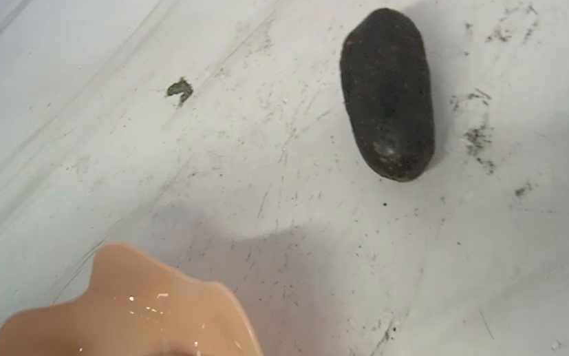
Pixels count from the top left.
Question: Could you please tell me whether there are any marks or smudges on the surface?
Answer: Yes, there are.

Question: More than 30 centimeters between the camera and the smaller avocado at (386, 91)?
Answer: no

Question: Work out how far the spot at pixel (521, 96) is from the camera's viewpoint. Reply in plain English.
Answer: About 23.7 centimeters from the camera.

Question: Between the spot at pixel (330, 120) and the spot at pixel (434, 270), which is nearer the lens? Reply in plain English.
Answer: It's the spot at pixel (434, 270).

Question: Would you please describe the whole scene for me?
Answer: A dark, oblong object that looks like an avocado or a similar piece of produce lies on a whitish surface with scuffs and dark specks. At the lower left, part of a shiny, peach-coloured item with a wavy edge, which looks like a bowl, is in view.

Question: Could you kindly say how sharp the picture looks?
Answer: The picture is a little soft, without crisp fine detail.

